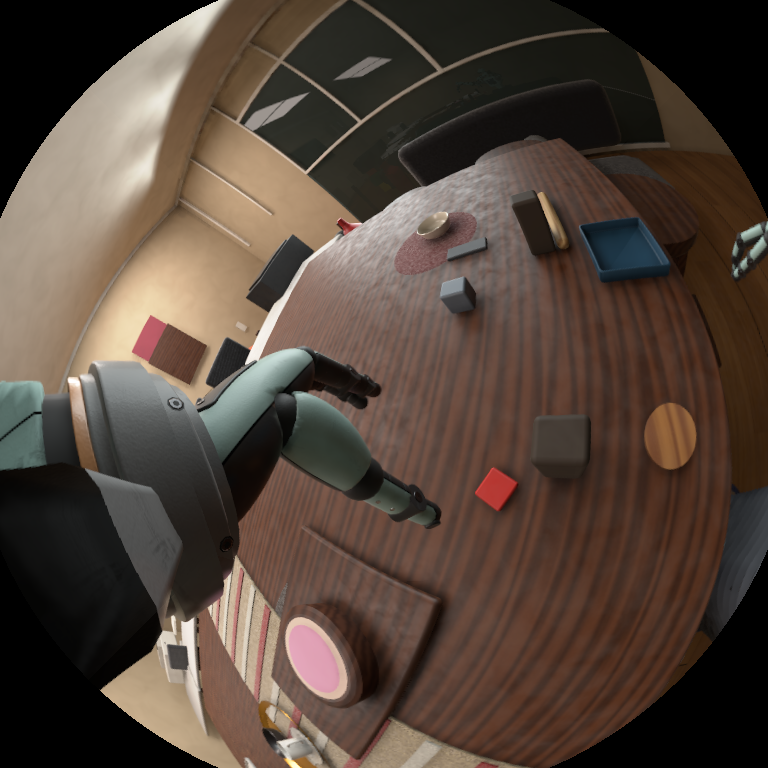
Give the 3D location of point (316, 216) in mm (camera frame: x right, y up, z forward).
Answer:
(-988, 2451, 3035)

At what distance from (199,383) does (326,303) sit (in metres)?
3.52

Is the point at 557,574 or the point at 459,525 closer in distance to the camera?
the point at 557,574

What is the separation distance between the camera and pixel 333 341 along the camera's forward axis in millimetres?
847

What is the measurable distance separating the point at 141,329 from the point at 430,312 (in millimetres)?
4351

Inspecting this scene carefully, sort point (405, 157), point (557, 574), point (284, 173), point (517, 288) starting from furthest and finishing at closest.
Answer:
point (284, 173)
point (405, 157)
point (517, 288)
point (557, 574)

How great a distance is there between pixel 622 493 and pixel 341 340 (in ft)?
2.66

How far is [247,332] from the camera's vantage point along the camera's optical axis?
3.95 meters

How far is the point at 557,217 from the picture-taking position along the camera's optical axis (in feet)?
1.30

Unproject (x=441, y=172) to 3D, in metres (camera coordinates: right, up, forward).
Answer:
(0.502, 1.845, 1.615)

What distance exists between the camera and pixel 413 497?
0.334 ft

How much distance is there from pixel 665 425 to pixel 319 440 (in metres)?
0.41

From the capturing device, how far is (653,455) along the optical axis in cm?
18.0

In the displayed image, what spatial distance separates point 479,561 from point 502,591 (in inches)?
2.43

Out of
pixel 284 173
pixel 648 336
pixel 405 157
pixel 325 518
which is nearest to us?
pixel 648 336

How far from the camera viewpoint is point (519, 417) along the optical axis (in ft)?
1.15

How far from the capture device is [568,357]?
0.33 meters

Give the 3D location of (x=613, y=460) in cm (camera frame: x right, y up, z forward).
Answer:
(30.5, -10.2, 22.5)

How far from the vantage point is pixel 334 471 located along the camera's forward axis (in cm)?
7.9

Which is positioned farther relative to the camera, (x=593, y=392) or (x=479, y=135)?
(x=479, y=135)

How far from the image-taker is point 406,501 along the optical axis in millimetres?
98

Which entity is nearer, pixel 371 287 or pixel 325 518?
pixel 325 518

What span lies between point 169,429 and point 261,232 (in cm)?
474.6
